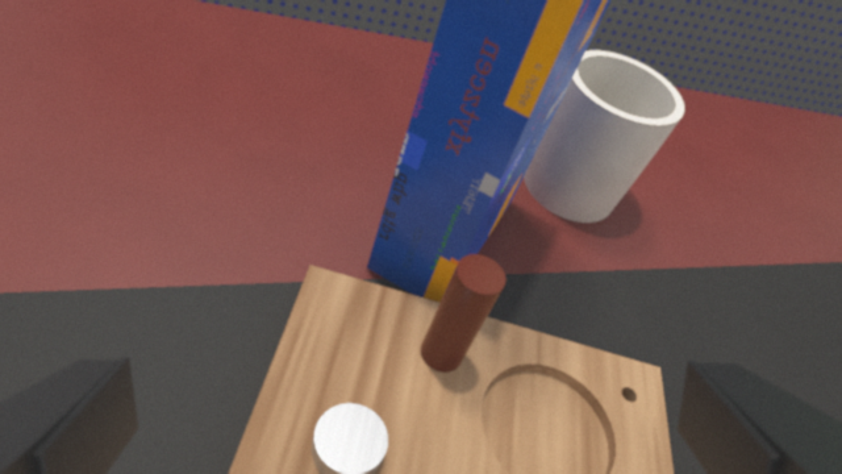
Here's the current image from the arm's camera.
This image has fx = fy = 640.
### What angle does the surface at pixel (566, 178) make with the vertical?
3 deg

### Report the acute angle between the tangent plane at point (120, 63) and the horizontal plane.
0 deg

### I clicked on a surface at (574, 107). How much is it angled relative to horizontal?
89 deg

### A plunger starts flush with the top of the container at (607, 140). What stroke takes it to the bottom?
0.062 metres

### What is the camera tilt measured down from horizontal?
45 deg

